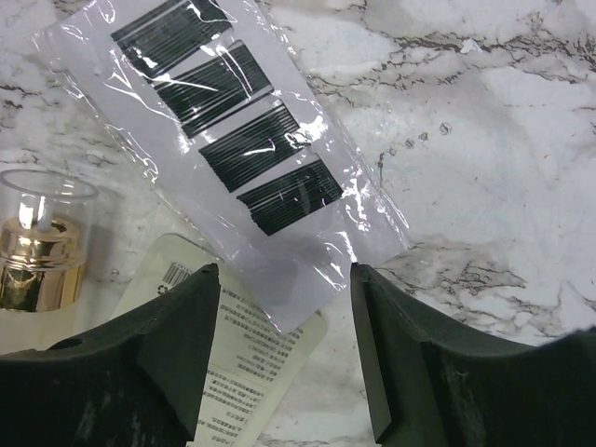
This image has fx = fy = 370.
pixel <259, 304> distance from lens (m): 0.191
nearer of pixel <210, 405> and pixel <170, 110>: pixel <170, 110>
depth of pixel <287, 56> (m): 0.161
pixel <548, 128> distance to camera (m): 0.181
